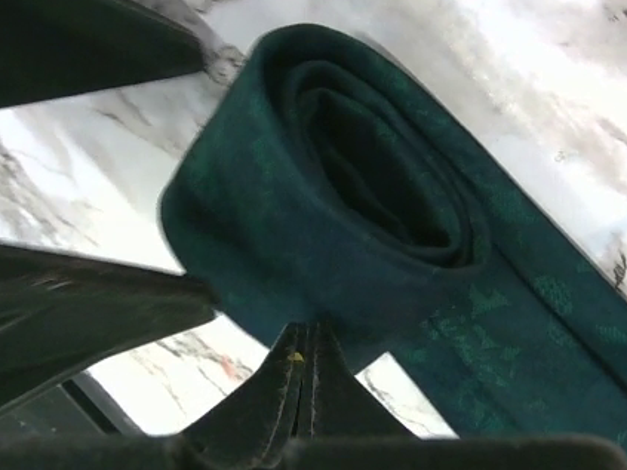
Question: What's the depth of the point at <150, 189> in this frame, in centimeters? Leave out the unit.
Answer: 23.0

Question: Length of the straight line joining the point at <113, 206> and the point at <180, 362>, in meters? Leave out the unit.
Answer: 0.076

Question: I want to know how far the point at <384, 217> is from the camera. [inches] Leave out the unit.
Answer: 6.0

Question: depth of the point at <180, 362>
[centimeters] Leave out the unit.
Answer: 26.5

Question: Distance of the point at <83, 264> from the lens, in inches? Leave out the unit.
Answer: 4.6

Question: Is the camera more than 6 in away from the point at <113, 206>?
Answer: Yes.

